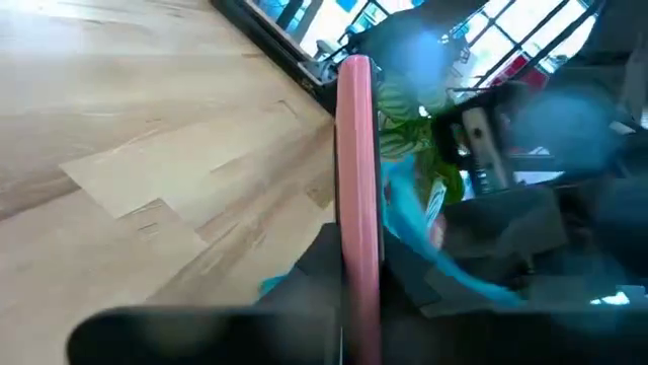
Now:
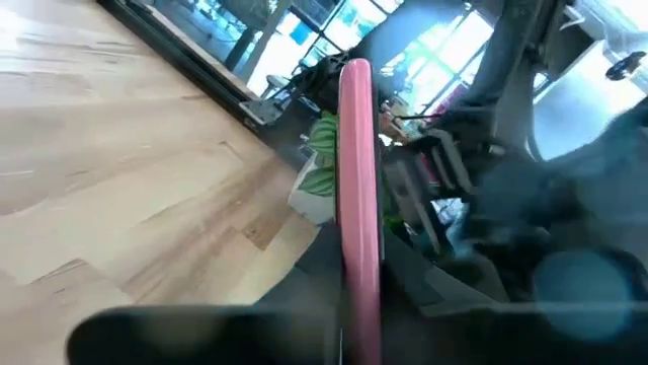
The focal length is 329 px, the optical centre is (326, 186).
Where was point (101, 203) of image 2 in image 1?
[176, 149]
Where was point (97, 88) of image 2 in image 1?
[166, 40]
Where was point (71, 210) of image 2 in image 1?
[150, 154]
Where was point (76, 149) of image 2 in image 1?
[151, 97]
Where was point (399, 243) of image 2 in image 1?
on the gripper
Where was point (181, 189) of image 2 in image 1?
[246, 143]
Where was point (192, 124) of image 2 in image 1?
[253, 81]
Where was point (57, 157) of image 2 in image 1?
[135, 103]
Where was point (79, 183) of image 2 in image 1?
[156, 129]
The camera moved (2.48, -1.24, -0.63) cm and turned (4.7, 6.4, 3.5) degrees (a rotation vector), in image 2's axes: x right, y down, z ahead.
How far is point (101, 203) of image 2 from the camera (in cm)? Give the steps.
Same point in image 1: (176, 149)
Lens distortion: small
Without the rotation = (176, 149) rotated by (-4.7, -6.4, -3.5) degrees = (129, 186)
Parallax in x = 129 - 101 = 28 px
Pixels from centre = 129 - 326 = -197 px
Depth = (focal length × move right - pixels from centre × move ahead) / parallax = (329 × 2.48 - (-197) × (-0.63)) / 28 = (815.92 - 124.11) / 28 = 691.81 / 28 = 24.7 cm
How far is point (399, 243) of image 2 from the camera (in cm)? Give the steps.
Same point in image 1: it moves with the camera, so can't triangulate
Depth by eye ≈ 8.9 cm
